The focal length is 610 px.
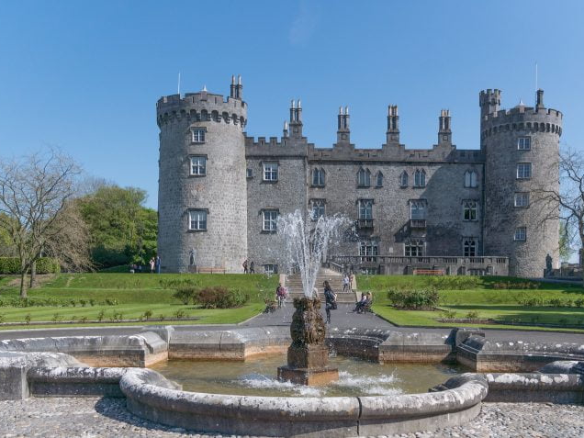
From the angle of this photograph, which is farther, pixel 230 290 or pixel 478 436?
pixel 230 290

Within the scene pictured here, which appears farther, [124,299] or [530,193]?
[530,193]

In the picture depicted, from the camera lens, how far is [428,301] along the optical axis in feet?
103

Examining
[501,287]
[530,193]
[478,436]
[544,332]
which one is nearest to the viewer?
[478,436]

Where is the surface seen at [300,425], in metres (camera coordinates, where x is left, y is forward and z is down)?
(-0.11, 7.37, 2.51)

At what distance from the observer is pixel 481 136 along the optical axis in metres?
55.6

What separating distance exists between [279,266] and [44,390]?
139ft

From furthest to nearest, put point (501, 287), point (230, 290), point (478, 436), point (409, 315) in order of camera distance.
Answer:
point (501, 287) → point (230, 290) → point (409, 315) → point (478, 436)

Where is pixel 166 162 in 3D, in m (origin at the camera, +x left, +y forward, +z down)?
(10.34, 50.54, -4.71)

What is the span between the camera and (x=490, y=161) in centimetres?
5366

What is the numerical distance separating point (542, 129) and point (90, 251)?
47246 millimetres

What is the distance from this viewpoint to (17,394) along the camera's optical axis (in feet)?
31.0

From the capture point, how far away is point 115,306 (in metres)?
33.1

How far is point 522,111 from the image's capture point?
169 feet

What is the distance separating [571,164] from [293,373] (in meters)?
38.9

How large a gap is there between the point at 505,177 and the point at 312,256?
18.2m

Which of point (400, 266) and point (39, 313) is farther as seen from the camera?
point (400, 266)

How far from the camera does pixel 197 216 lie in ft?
162

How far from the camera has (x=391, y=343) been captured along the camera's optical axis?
13721 mm

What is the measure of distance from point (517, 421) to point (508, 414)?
39 cm

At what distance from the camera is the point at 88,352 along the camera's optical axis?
13196mm

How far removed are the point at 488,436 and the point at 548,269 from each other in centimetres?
4831

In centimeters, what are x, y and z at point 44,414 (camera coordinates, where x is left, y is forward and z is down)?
(347, 864, 275)
